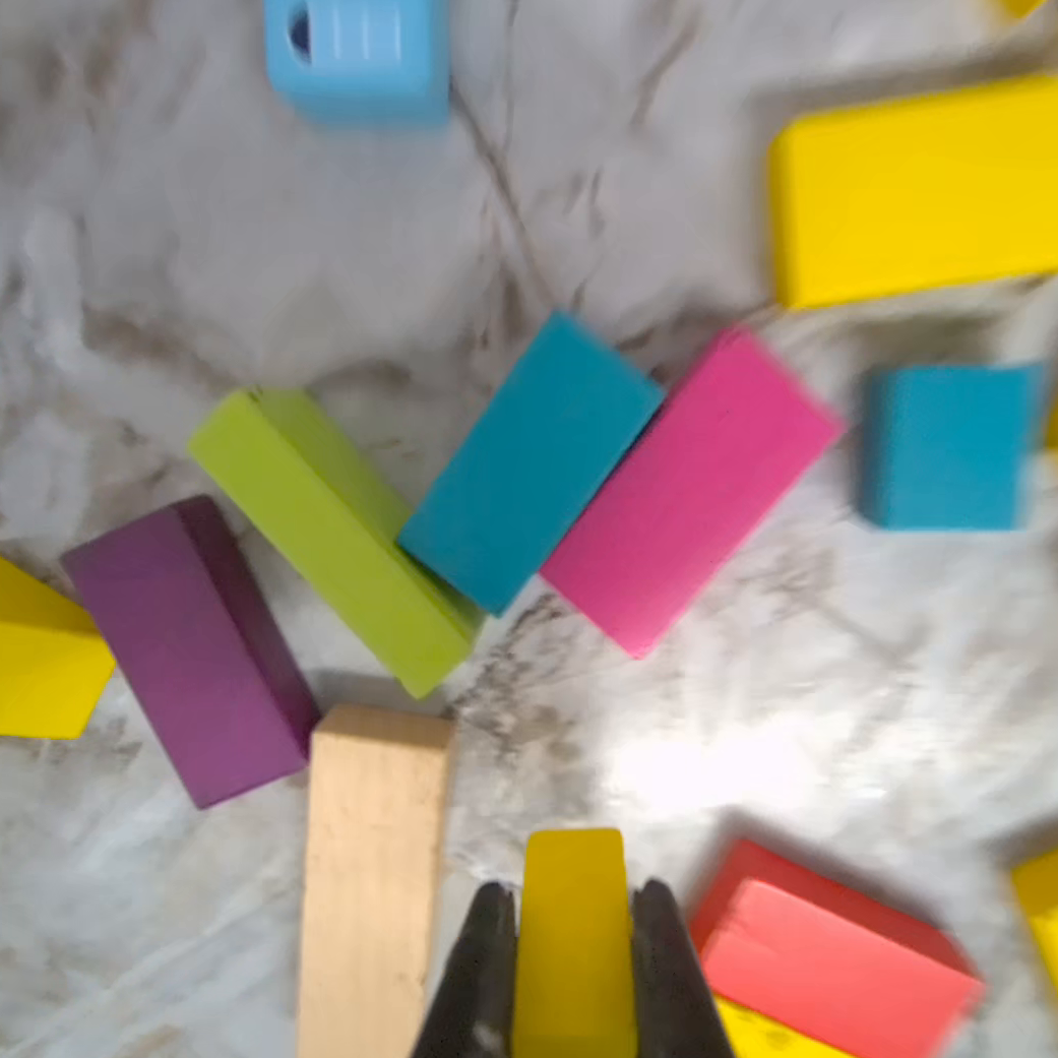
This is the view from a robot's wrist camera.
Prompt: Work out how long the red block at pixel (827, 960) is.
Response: around 6.3 cm

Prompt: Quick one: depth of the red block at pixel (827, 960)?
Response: around 15.3 cm

